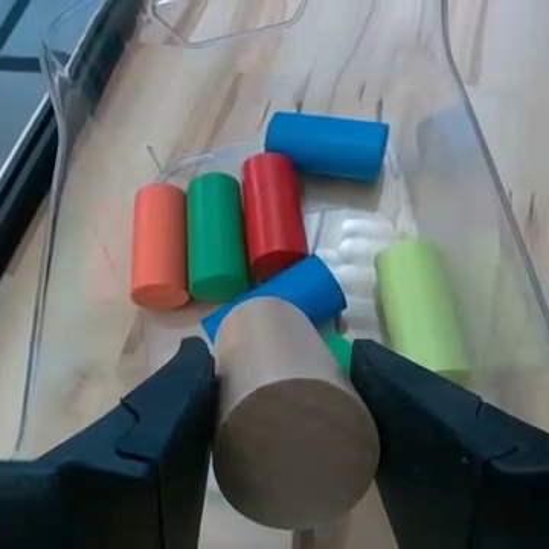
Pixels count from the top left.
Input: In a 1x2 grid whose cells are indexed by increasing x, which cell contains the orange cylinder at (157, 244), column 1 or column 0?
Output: column 0
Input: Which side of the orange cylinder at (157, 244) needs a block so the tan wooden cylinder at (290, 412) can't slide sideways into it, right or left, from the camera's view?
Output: right
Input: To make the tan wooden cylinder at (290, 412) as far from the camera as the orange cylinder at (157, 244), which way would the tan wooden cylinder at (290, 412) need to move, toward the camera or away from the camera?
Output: away from the camera
